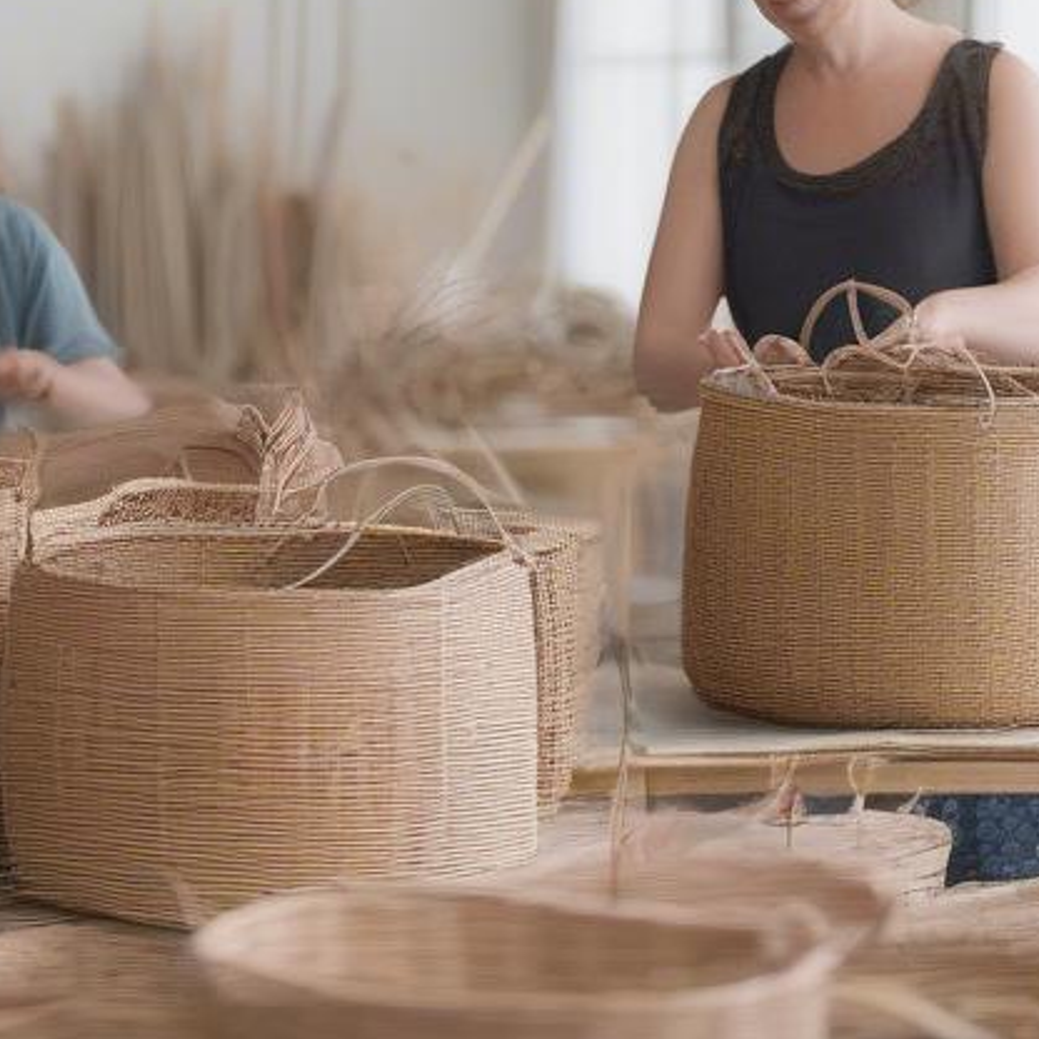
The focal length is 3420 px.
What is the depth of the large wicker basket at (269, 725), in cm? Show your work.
Opposite edges: (0, 725), (539, 725)
Real size ~ 33.3 cm
Size in pixels = 539 - 0 = 539 px
Depth = focal length * real size / size in pixels = 3420 * 33.3 / 539 = 211.3 cm
